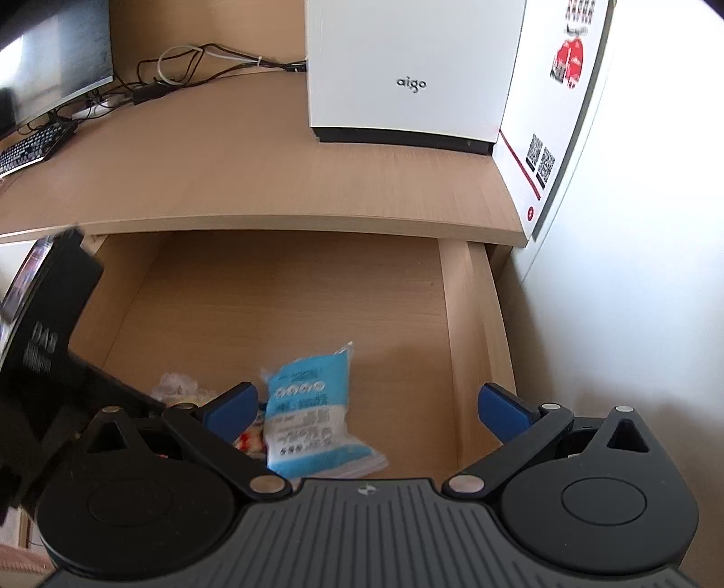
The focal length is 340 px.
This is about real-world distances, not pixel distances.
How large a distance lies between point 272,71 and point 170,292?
477 millimetres

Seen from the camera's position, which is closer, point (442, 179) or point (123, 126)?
point (442, 179)

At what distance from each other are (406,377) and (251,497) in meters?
0.260

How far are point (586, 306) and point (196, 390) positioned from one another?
0.331m

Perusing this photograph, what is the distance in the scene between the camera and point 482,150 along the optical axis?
32.1 centimetres

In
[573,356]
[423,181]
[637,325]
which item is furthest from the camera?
[423,181]

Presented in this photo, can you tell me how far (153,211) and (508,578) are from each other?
0.319m

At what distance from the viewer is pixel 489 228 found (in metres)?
0.253

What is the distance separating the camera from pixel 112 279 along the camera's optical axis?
30.6 centimetres

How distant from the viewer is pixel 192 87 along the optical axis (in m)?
0.496

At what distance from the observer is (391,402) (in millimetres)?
289

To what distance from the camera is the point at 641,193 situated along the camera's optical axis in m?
0.124

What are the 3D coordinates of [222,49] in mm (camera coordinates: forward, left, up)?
(492, 301, 536)

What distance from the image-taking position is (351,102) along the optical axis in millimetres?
289

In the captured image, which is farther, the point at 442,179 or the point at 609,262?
the point at 442,179

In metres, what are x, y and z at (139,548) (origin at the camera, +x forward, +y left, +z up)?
(0.032, 0.035, -0.036)

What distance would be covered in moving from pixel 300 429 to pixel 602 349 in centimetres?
21.3

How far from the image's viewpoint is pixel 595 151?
164mm

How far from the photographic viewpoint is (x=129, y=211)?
246 mm

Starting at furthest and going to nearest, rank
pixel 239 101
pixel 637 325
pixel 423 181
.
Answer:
pixel 239 101
pixel 423 181
pixel 637 325

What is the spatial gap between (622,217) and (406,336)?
22.8cm

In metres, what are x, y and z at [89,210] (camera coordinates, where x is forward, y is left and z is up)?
(0.256, 0.297, 0.106)

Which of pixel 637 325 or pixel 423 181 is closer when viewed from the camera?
pixel 637 325
